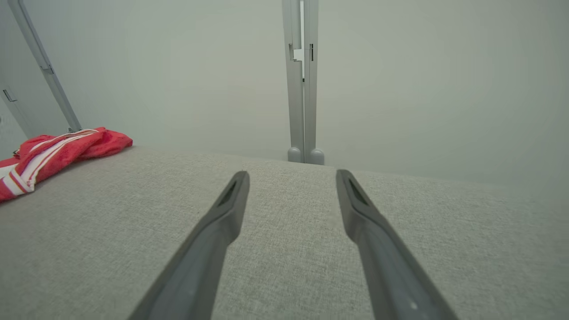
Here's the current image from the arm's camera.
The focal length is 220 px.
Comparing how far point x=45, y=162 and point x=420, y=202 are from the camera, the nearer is point x=420, y=202.
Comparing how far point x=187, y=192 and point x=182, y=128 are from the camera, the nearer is point x=187, y=192.
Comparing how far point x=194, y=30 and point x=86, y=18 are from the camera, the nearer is point x=194, y=30.
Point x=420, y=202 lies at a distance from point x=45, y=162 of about 49 centimeters.
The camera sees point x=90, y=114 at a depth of 89 centimeters.
